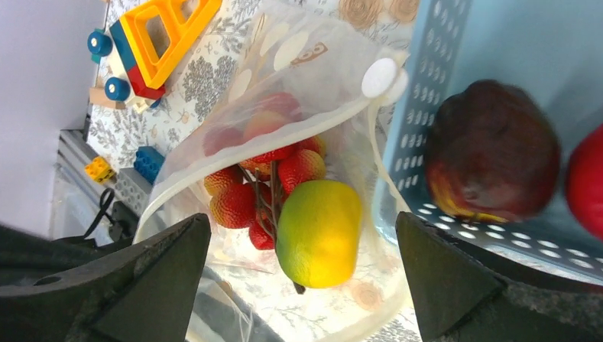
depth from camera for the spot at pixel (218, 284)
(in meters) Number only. 0.408
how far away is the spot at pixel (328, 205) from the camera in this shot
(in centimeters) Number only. 20.8
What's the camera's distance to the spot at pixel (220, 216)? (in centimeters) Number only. 27.3
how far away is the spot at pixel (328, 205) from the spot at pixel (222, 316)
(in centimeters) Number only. 26.9
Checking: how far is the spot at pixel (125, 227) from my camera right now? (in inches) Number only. 19.4
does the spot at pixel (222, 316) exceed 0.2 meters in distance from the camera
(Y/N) Y.
